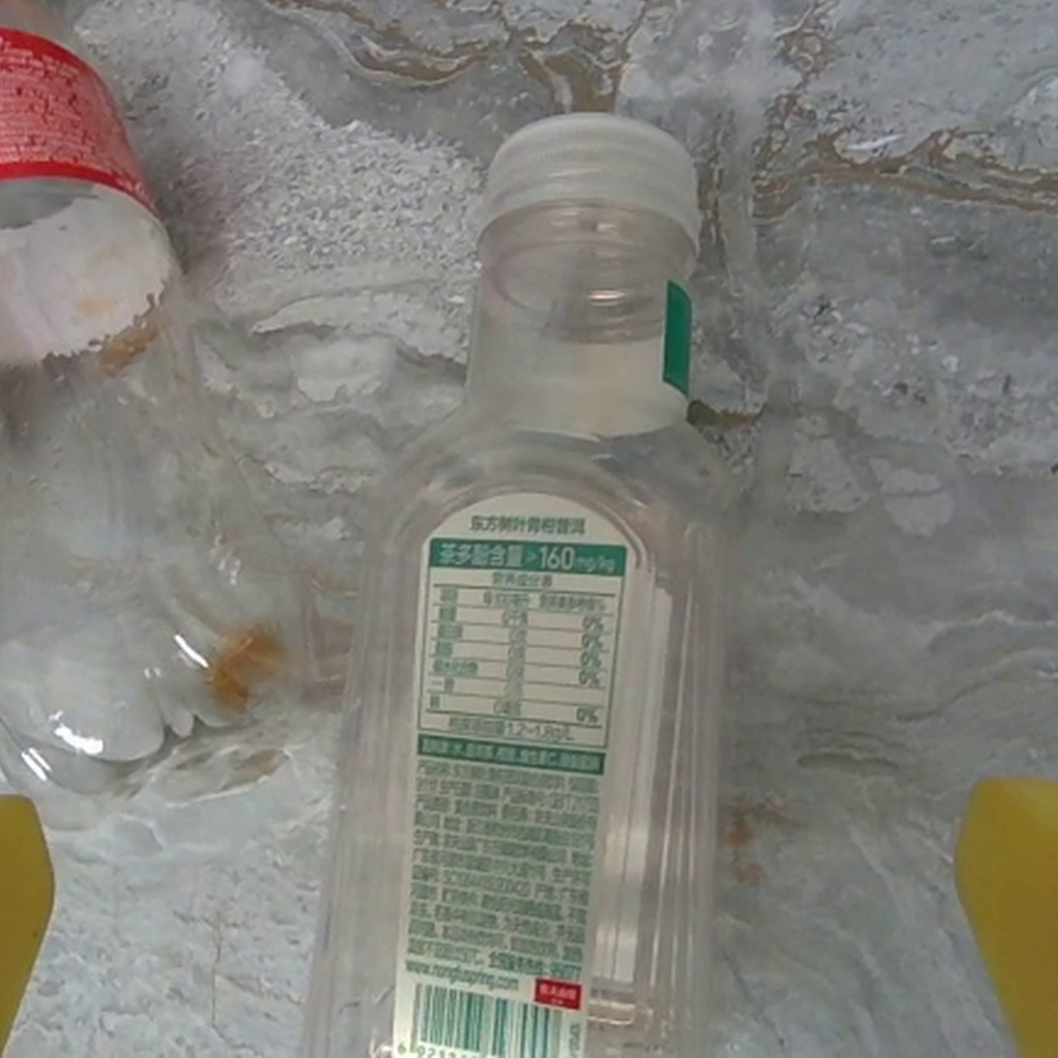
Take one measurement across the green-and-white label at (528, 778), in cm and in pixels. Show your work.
Actual size: about 2.6 cm
Edge pixels: (414, 772), (602, 783)
Apparent size = sqrt((602 - 414)^2 + (783 - 772)^2) = 188 px
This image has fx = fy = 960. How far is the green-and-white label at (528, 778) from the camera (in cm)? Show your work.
Distance from the camera = focal length * actual size / apparent size = 960 * 2.6 / 188 = 13.3 cm
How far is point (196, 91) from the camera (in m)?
0.255
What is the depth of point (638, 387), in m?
0.156
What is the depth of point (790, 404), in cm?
18.9
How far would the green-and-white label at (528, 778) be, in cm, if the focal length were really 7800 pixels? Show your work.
Distance from the camera = focal length * actual size / apparent size = 7800 * 2.6 / 188 = 107.9 cm
